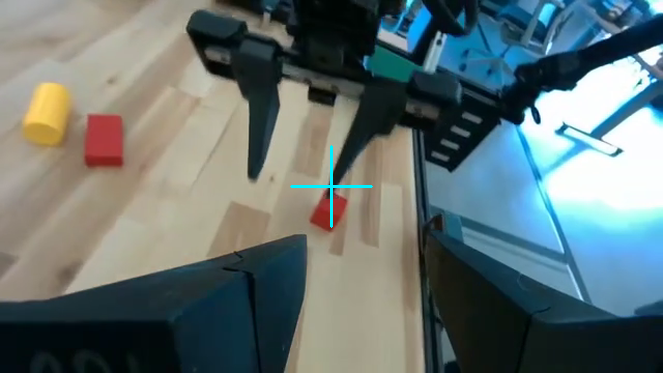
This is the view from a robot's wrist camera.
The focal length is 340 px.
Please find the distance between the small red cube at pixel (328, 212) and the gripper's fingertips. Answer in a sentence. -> The small red cube at pixel (328, 212) is located 261 mm from the end effector's fingertips.
